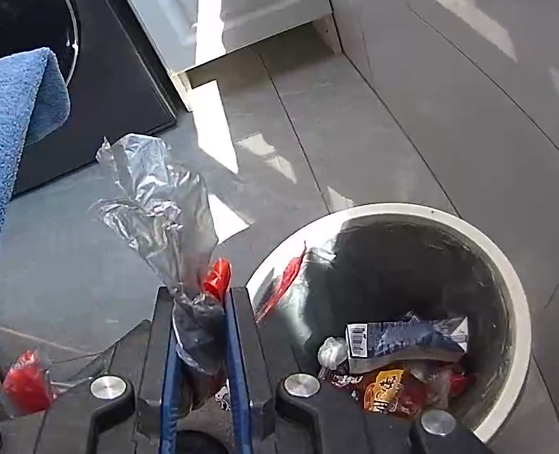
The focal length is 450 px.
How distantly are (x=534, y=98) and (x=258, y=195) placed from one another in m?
0.566

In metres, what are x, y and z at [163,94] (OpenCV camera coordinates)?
(-0.263, -0.305, 0.970)

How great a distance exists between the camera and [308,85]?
99.2 centimetres

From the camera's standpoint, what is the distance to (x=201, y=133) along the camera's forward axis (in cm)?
99.3

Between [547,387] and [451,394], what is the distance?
220 millimetres

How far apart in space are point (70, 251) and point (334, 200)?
563mm

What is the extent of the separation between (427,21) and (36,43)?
73.7cm

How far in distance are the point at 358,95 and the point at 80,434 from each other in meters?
0.936

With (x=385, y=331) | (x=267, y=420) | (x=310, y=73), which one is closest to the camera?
(x=267, y=420)

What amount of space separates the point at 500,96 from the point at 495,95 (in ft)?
0.041

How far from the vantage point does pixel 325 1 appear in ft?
2.973

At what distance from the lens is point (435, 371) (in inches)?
15.92

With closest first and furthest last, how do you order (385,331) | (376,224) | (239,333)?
(239,333) → (376,224) → (385,331)

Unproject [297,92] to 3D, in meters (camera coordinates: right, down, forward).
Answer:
(0.046, -0.305, 0.990)

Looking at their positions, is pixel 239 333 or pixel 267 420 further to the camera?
pixel 239 333

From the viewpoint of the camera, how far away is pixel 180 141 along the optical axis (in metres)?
0.993

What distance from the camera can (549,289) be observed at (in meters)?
0.434

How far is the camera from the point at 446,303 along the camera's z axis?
42.2 cm

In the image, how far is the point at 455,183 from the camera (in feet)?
2.145

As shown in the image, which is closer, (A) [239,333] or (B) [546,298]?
(A) [239,333]

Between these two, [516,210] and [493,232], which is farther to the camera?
[493,232]

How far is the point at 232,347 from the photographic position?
99 millimetres

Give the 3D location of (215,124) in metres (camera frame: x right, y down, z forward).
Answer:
(-0.145, -0.236, 0.998)
